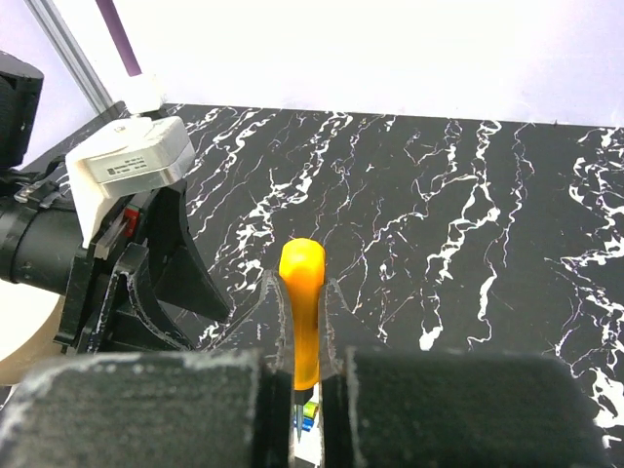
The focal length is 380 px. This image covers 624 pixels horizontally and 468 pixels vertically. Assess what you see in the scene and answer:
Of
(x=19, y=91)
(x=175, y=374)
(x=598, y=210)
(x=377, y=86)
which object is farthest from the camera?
(x=377, y=86)

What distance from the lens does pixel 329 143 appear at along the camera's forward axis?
53.9 cm

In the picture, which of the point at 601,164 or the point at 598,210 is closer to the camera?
the point at 598,210

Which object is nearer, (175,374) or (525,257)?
(175,374)

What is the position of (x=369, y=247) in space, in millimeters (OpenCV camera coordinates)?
(54, 9, 392)

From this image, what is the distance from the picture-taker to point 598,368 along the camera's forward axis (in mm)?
272

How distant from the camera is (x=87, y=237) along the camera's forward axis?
191 millimetres

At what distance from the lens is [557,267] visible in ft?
1.101

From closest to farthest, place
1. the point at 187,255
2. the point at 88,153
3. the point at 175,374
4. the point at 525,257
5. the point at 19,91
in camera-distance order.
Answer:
the point at 175,374 → the point at 88,153 → the point at 19,91 → the point at 187,255 → the point at 525,257

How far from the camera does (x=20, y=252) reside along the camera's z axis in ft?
0.679

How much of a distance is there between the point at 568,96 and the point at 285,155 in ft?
1.186

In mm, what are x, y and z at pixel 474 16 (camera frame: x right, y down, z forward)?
(181, -254, 432)

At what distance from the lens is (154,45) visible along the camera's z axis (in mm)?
653

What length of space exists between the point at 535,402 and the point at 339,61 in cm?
57.1

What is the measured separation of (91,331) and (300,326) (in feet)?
0.445

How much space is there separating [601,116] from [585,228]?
0.190m

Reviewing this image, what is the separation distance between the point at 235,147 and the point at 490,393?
580 mm

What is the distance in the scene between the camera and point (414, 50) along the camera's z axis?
1.596 feet

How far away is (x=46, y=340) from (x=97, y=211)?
0.210 meters

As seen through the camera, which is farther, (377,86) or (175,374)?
(377,86)

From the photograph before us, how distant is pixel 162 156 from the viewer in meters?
0.175

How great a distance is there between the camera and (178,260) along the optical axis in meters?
0.283

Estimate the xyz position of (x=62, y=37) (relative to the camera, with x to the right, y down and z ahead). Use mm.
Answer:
(-467, -371, 697)
